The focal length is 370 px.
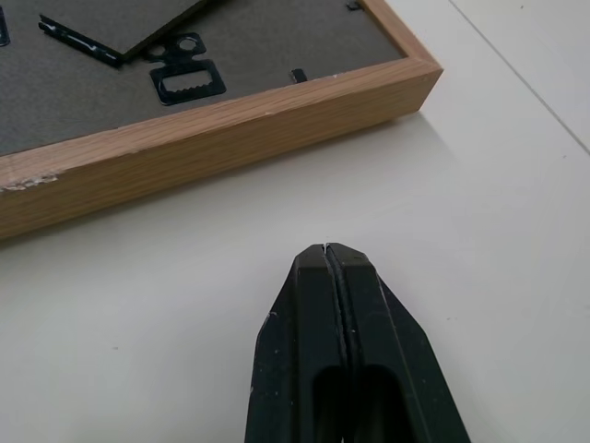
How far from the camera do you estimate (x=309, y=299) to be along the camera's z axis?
0.068 meters

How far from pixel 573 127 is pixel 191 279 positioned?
7.91 inches

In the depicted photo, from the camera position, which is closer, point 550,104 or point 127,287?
point 127,287

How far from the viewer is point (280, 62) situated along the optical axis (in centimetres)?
14.5

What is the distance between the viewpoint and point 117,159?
107 millimetres

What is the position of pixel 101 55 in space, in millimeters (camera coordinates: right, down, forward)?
(-68, -59, 129)

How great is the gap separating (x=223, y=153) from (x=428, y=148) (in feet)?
0.299

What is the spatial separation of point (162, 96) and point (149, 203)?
0.038 metres

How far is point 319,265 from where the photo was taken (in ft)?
0.250

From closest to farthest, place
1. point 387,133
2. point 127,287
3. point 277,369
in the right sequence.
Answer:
1. point 277,369
2. point 127,287
3. point 387,133

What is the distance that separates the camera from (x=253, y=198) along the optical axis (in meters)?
0.137

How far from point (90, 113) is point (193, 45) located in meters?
0.052

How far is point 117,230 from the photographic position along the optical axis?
12.4cm

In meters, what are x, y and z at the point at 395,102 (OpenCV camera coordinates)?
(0.043, -0.050, 0.151)

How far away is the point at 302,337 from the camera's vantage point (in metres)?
0.061

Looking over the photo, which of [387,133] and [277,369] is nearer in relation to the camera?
[277,369]

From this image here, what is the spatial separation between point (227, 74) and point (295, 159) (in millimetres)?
41

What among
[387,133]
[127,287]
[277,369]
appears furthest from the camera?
[387,133]

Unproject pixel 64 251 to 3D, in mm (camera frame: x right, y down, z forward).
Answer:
(-74, 10, 118)

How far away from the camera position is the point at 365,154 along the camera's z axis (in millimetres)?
155

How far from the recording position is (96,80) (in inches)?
4.85

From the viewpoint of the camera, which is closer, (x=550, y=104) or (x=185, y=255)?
(x=185, y=255)
